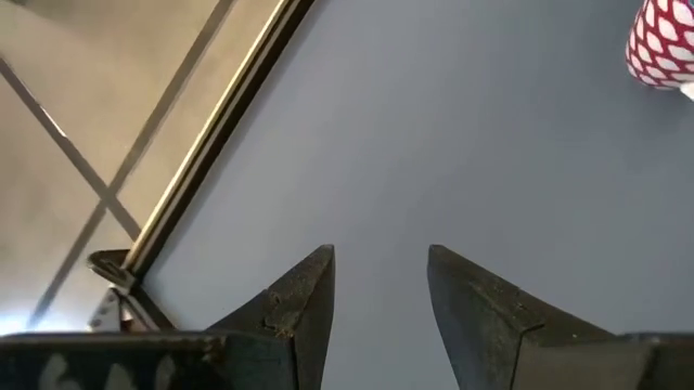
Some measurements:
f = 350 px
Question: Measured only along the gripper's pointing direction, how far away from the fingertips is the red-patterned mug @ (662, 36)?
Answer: 13.8 cm

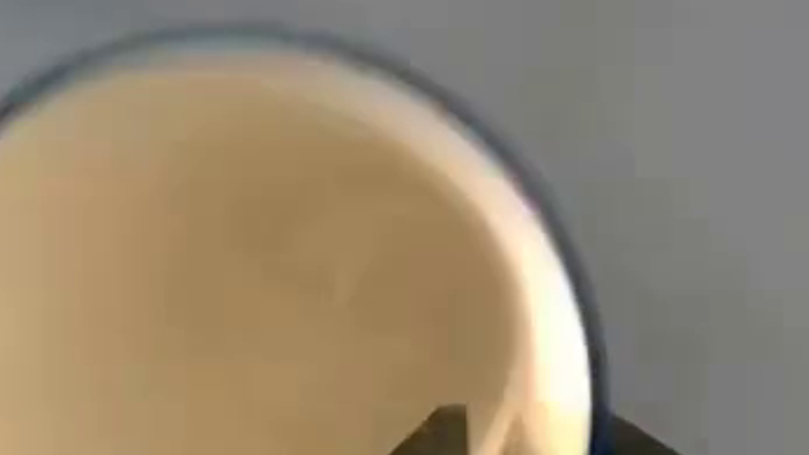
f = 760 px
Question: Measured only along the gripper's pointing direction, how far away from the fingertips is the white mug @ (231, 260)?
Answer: 2.6 cm

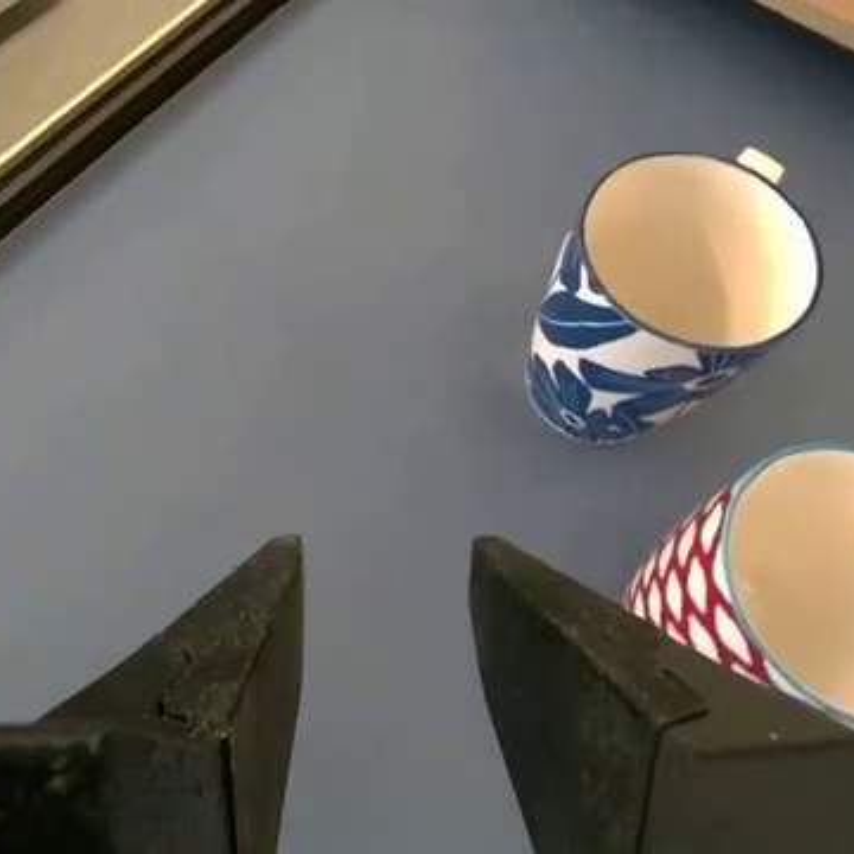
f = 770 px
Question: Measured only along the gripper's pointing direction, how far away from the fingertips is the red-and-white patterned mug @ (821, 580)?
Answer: 14.5 cm

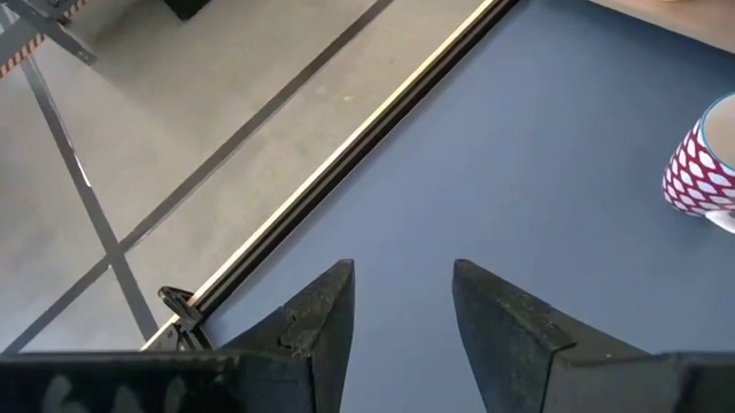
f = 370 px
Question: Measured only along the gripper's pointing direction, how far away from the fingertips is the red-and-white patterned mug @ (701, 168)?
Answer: 20.0 cm

